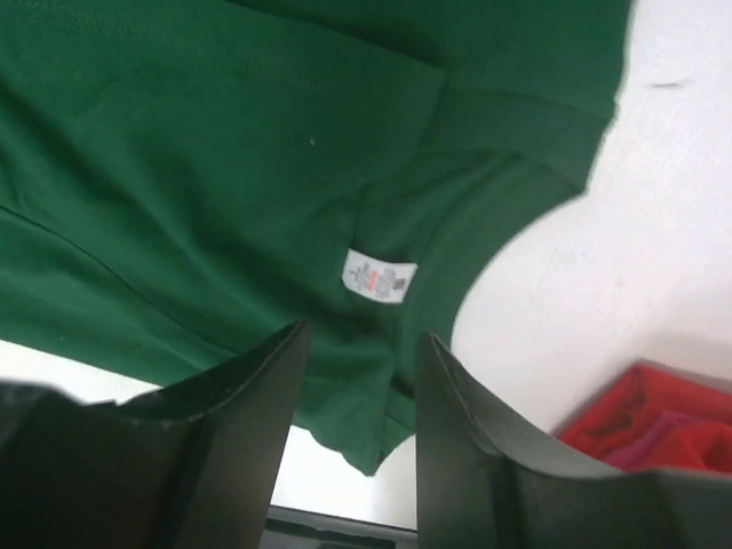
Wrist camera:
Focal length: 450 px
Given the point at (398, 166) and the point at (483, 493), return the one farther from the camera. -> The point at (398, 166)
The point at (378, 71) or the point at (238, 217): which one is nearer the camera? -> The point at (378, 71)
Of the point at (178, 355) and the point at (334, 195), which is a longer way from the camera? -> The point at (178, 355)
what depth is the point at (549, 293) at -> 23.1 cm
